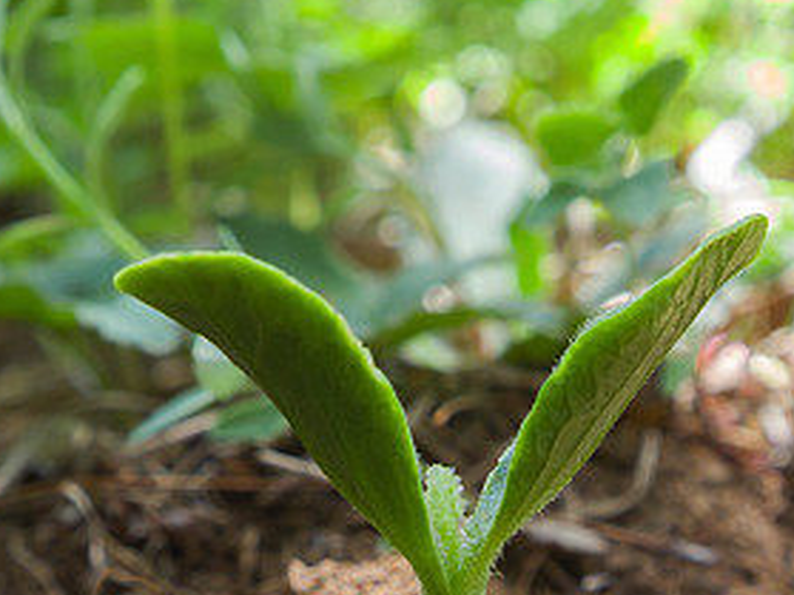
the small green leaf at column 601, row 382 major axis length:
0.039 m.
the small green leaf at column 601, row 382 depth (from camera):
0.230 m.
